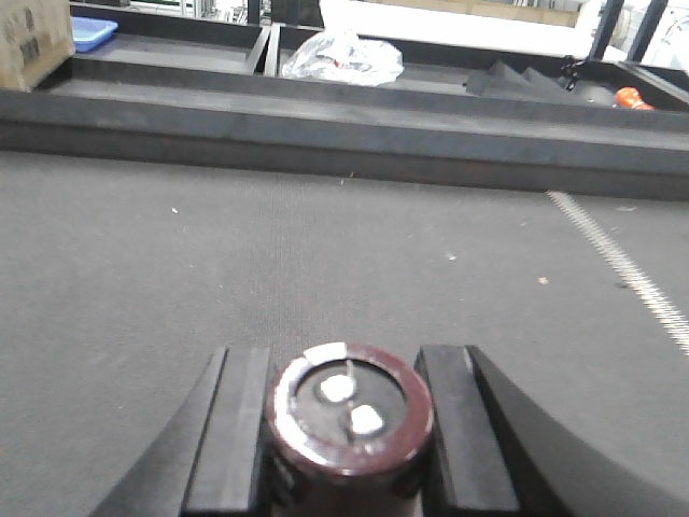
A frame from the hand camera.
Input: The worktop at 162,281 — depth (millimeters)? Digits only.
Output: 500
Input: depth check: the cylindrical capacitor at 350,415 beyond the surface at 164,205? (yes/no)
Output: no
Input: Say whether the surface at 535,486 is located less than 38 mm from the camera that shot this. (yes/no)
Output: no
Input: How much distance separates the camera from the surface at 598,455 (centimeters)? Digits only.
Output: 8.6
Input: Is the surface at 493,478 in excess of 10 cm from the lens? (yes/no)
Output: no
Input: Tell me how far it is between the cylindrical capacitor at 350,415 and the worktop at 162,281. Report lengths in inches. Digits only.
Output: 17.4
